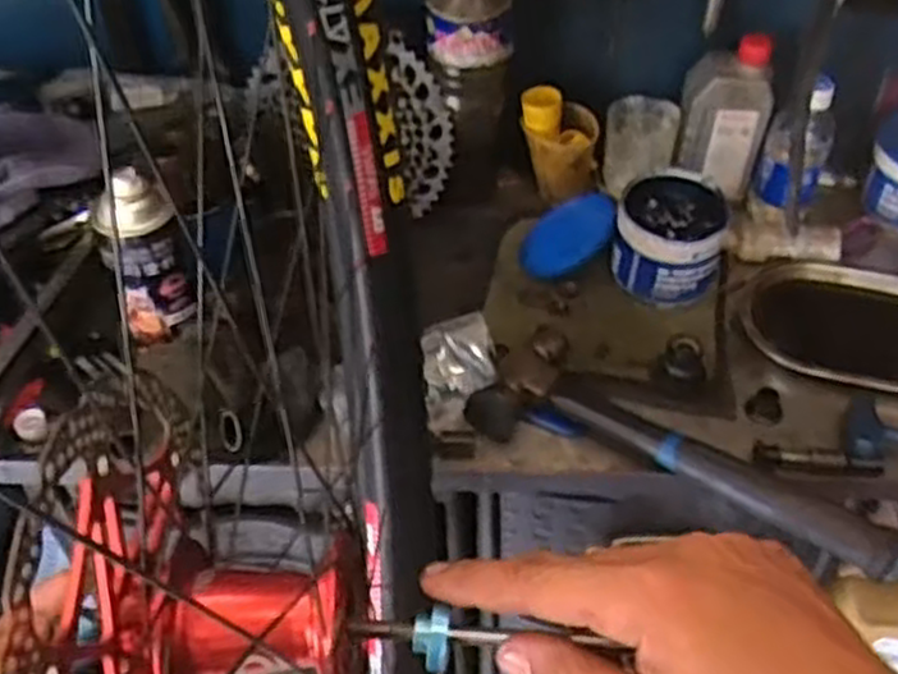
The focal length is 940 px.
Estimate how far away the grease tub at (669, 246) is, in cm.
87.4
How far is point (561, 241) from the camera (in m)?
0.90
